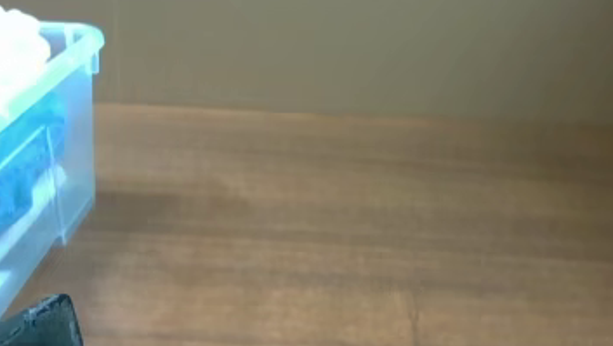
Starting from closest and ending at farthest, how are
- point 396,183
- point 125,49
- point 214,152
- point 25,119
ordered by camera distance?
point 25,119, point 396,183, point 214,152, point 125,49

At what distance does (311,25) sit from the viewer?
58.2 centimetres

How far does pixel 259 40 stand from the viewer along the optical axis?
1.948 ft

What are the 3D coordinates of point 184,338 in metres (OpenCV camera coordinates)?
(-0.070, 0.096, 0.351)

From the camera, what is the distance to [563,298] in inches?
15.10

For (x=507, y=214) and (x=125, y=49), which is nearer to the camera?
(x=507, y=214)

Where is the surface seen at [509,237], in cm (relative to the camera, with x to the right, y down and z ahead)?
(16.2, 5.1, 44.1)

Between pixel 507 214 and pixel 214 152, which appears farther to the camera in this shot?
pixel 214 152

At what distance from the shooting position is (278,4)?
22.53 inches

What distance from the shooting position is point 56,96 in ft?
1.187

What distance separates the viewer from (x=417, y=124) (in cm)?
61.6

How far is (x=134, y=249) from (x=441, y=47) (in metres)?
0.366

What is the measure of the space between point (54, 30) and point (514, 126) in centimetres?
47.2

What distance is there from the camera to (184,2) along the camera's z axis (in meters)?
0.577

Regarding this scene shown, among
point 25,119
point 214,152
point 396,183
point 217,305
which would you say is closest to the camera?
point 25,119

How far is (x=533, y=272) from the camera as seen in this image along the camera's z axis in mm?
407

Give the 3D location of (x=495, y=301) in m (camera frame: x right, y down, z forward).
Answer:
(0.129, 0.087, 0.379)

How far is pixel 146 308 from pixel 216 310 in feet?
0.140

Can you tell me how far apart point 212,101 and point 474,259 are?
346 mm

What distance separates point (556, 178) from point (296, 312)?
0.304 meters

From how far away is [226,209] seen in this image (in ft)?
1.529

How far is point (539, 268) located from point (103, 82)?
18.88 inches

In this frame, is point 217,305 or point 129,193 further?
point 129,193
